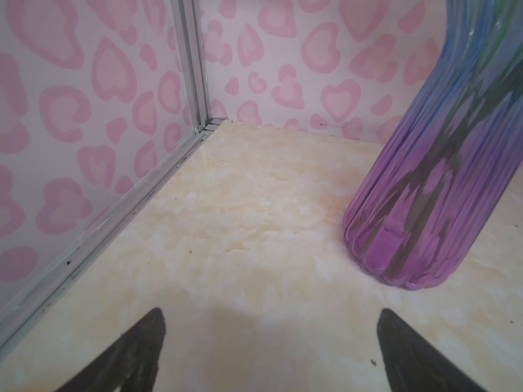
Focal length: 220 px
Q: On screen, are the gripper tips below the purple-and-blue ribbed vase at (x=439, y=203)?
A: yes
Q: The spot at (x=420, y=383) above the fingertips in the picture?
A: no
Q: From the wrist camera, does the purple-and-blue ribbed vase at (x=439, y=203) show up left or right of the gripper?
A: right
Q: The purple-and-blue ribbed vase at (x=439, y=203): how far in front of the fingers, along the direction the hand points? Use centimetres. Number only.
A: 8
